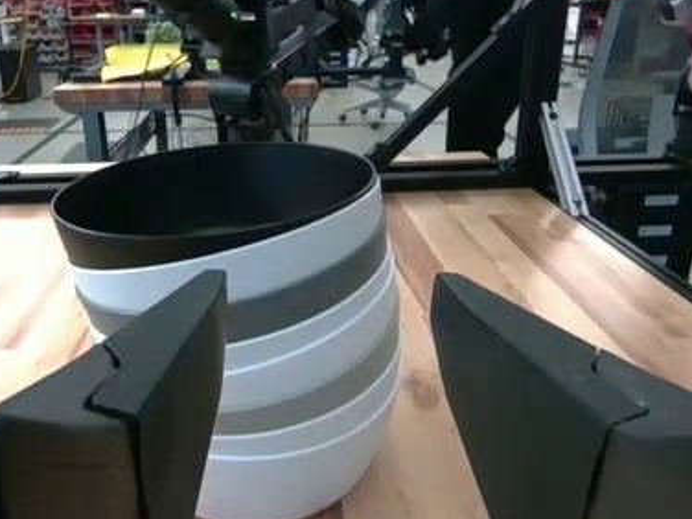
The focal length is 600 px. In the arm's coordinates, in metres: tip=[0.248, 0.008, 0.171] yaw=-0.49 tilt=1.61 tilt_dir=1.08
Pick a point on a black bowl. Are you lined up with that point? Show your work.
Black bowl: at (218, 203)
Going straight down, the gripper lands: below the picture
Error right in the picture ≈ -0.053 m
Error up in the picture ≈ 0.247 m
Picture right, in the arm's axes = (cos(yaw), sin(yaw)) = (cos(-0.49), sin(-0.49)) = (0.882, -0.471)
Picture up, in the arm's axes = (-sin(yaw), cos(yaw)) = (0.471, 0.882)
Move = error right × picture right + error up × picture up = -0.053 × (0.882, -0.471) + 0.247 × (0.471, 0.882) = (0.070, 0.243) m
New position = tip + move = (0.248, 0.008) + (0.070, 0.243) = (0.318, 0.251) m
Distance to move = √(0.070² + 0.243²) = 0.253 m
Lined up (within 0.02 m)? 0.253 ≥ 0.02, so no
